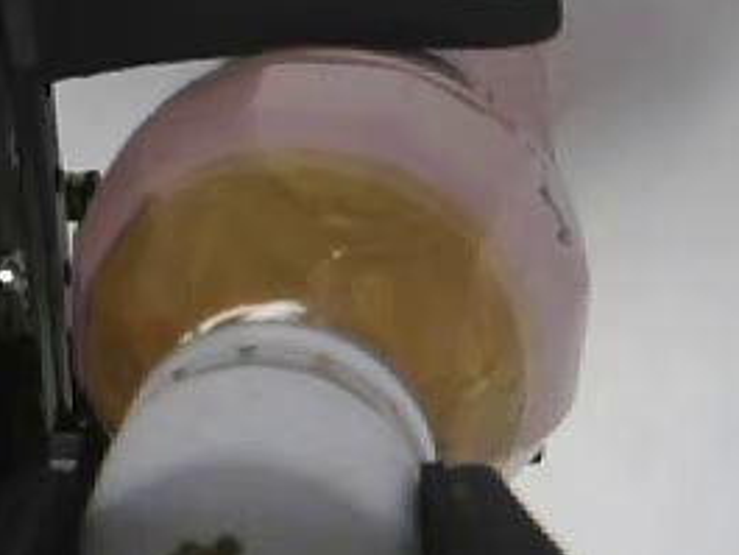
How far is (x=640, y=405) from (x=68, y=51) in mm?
197

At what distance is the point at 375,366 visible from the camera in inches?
5.15

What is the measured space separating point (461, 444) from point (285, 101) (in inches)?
1.83

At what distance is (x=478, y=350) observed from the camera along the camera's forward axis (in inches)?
6.07

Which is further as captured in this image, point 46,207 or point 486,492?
point 46,207

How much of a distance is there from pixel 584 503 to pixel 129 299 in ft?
0.695

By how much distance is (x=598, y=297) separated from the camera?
0.342 metres

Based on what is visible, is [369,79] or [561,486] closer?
[369,79]

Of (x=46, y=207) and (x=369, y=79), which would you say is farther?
(x=46, y=207)

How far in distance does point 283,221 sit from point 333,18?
47 millimetres

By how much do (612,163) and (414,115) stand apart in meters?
0.180

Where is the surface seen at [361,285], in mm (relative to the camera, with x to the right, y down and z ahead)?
(-1, 1, 151)

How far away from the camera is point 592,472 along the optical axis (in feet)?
1.144

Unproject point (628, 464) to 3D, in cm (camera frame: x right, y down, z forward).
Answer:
(6.4, 4.6, 34.6)

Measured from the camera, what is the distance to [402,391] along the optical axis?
0.133 meters

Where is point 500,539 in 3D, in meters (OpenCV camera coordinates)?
(0.010, 0.019, 0.102)

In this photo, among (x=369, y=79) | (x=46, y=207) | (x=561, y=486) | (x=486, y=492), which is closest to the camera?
(x=486, y=492)

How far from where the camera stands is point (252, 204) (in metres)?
0.157

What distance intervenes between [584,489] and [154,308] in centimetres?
21.1

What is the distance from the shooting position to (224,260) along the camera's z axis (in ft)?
0.511

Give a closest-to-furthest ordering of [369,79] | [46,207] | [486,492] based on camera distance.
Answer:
[486,492] → [369,79] → [46,207]

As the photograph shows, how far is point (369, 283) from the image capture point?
0.495ft

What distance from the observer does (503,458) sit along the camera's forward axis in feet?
0.523
